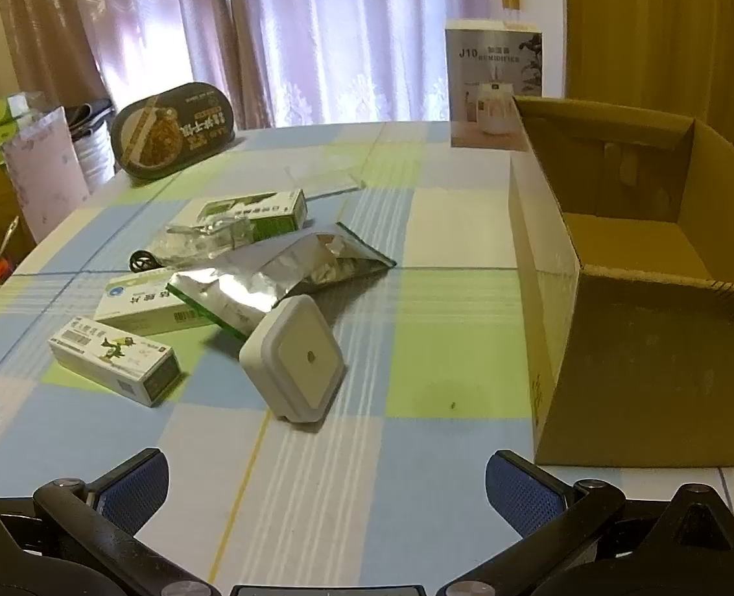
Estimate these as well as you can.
### depth check: the white plug adapter at 294,358 vs the silver foil pouch at 277,277, which is farther
Reply in plain English.
The silver foil pouch, by depth.

### Out of the open cardboard box at 653,290 and the dark oval food container at 174,138, which is closer in? Reply in plain English.
Looks like the open cardboard box.

### Is the point at 360,433 in front of the white humidifier carton at 495,80, as seen from the camera? Yes or no?
yes

### i need the depth for the point at 363,125
Reply in plain English.
About 31.5 inches from the camera.

### Is the point at 720,425 more remote from the camera than the point at 55,28? Yes or no?
no

### Where along the depth axis is the point at 126,240, counting from the camera? Reply in plain English.
21.1 inches or so.

